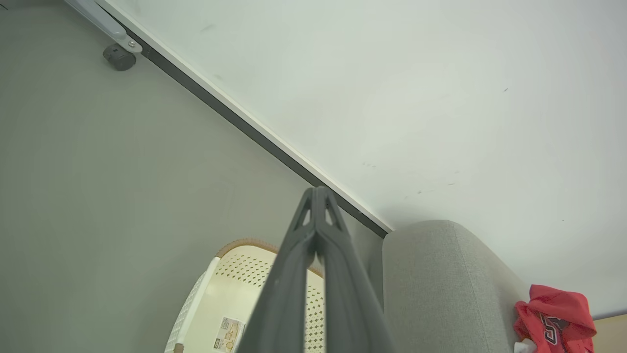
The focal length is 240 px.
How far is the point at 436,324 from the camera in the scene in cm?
50.8

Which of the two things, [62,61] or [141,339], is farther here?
[62,61]

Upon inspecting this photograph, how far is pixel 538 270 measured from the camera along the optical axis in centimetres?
88.9

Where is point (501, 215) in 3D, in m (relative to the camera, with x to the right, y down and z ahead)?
(0.609, 0.092, 0.759)

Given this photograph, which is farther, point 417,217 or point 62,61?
point 417,217

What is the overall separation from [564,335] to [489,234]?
0.439 meters

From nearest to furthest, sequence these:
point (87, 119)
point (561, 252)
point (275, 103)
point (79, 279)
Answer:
point (79, 279) → point (87, 119) → point (275, 103) → point (561, 252)

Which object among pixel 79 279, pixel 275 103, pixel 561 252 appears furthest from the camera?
pixel 561 252

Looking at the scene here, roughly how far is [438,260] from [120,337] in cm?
68.0

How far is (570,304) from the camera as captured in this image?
0.446 m

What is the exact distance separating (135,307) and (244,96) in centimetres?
54.0

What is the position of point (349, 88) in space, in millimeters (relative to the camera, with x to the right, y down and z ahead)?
(87, -250, 596)

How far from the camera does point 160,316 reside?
0.410 meters

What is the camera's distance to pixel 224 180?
64.2 cm

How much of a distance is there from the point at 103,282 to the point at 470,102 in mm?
832

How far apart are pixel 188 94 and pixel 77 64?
24.9 cm

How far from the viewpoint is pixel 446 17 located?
470mm

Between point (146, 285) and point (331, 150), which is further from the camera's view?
point (331, 150)

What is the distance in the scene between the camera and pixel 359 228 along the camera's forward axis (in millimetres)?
863

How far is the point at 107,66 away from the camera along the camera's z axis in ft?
1.828

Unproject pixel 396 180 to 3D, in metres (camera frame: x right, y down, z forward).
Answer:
(0.257, -0.022, 0.744)

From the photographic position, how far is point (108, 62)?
565 millimetres

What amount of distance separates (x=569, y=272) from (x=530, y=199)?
1.560 ft
